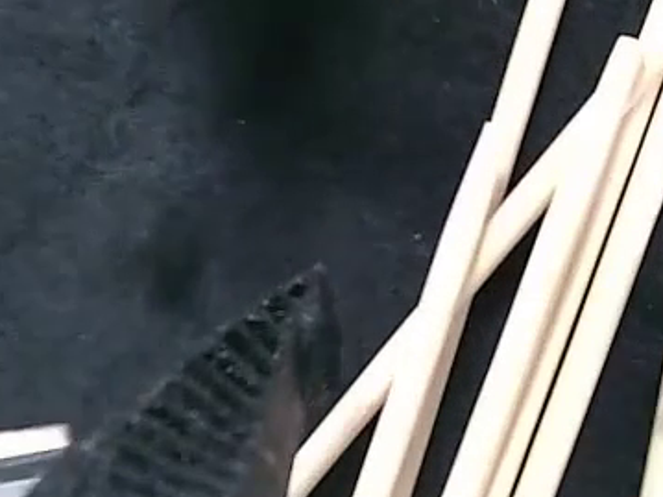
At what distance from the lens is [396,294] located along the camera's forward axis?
0.147m

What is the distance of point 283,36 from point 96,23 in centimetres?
4.0

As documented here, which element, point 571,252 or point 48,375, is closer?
point 571,252

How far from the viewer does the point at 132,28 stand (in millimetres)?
165

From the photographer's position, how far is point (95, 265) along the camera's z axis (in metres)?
0.168

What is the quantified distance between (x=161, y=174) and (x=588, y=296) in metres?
0.082

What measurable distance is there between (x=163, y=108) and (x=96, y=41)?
0.067ft

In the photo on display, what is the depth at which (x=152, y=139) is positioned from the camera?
6.42 inches

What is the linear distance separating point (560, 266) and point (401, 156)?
3.4 cm

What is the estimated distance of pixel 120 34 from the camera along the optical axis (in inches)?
6.52

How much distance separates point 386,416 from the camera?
143 mm

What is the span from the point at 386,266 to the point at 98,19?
0.077 m

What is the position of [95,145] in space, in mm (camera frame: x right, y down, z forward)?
(-46, -20, 168)

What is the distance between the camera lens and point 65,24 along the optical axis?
0.170 m

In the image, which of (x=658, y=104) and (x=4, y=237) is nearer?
(x=658, y=104)

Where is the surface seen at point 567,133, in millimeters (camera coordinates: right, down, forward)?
(39, -19, 135)

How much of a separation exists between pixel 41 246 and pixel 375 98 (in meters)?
0.074

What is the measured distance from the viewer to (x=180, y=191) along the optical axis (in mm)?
161

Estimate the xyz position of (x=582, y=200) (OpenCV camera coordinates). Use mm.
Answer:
(40, -8, 132)

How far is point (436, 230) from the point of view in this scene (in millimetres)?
144
